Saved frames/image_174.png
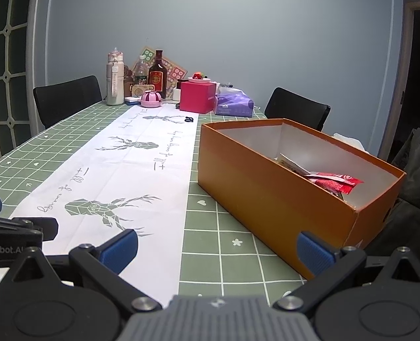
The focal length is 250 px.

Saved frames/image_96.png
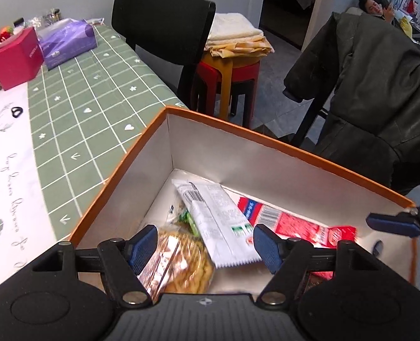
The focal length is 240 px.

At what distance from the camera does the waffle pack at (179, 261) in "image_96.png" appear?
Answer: The camera's distance to the waffle pack at (179, 261) in "image_96.png" comes out to 19.5 cm.
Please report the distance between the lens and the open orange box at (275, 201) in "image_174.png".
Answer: The scene depth at the open orange box at (275, 201) in "image_174.png" is 29.5 cm.
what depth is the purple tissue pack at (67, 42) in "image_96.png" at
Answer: Relative to the camera, the purple tissue pack at (67, 42) in "image_96.png" sits at a depth of 45.1 cm.
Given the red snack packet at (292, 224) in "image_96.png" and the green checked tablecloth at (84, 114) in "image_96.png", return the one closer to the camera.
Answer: Of the red snack packet at (292, 224) in "image_96.png" and the green checked tablecloth at (84, 114) in "image_96.png", the lower depth value goes to the red snack packet.
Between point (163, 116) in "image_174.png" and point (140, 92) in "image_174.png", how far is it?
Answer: The straight-line distance between point (140, 92) in "image_174.png" and point (163, 116) in "image_174.png" is 36.8 cm.
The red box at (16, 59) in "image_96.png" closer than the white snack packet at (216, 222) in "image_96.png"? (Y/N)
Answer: N
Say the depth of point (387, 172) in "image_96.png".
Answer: The camera sees point (387, 172) in "image_96.png" at a depth of 44.6 cm.
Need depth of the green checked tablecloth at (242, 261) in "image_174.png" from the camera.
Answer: The camera sees the green checked tablecloth at (242, 261) in "image_174.png" at a depth of 29.4 cm.
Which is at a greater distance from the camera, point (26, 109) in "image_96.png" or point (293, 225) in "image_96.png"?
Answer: When point (26, 109) in "image_96.png" and point (293, 225) in "image_96.png" are compared by camera distance, the farther is point (26, 109) in "image_96.png".
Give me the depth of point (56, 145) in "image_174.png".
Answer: Looking through the camera, point (56, 145) in "image_174.png" is about 58.1 cm away.
